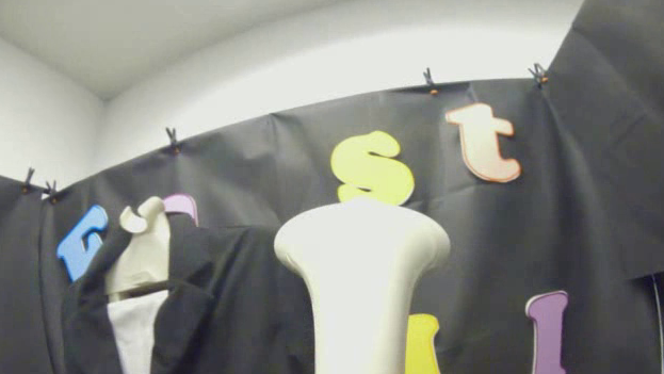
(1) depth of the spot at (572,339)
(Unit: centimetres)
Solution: Roughly 61.1 cm from the viewpoint.
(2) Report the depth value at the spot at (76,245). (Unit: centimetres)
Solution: 89.9 cm or so.
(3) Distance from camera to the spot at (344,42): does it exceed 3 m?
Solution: nope
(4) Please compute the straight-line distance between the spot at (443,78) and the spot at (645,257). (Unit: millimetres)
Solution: I get 847 mm.
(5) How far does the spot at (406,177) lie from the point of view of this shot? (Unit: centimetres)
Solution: Roughly 86.4 cm.
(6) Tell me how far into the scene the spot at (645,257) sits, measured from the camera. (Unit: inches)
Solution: I'd say 21.4 in.
